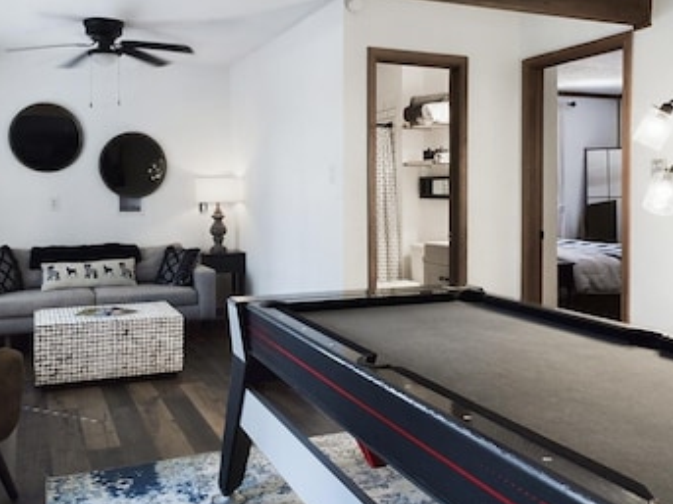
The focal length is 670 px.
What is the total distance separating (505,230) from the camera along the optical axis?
4687 millimetres

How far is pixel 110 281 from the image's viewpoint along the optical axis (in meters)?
5.69

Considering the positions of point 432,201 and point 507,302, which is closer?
point 507,302

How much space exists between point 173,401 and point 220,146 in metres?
3.31

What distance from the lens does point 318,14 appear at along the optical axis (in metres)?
4.40

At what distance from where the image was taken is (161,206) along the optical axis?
6409 mm

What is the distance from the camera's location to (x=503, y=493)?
123 centimetres

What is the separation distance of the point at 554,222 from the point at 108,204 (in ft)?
12.9

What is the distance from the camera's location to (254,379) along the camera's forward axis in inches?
107

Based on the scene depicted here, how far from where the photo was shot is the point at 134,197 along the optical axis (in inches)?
248

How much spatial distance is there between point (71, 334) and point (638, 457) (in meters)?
3.58

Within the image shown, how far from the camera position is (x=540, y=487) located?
114cm

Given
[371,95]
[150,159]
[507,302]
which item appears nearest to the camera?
[507,302]

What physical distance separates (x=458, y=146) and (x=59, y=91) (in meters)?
3.71

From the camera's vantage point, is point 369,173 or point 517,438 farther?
point 369,173

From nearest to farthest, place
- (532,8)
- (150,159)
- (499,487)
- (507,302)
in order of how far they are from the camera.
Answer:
1. (499,487)
2. (507,302)
3. (532,8)
4. (150,159)

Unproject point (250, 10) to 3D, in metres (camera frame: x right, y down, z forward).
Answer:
(-0.58, -1.63, 4.38)

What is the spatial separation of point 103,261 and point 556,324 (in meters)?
4.36

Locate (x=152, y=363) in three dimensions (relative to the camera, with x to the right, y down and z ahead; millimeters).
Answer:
(-1176, 699, 4321)

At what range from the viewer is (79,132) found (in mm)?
6029

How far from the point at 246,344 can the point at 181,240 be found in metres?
4.04

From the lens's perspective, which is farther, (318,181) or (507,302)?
(318,181)

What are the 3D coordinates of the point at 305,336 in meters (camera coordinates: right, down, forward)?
(-0.10, 0.25, 2.09)
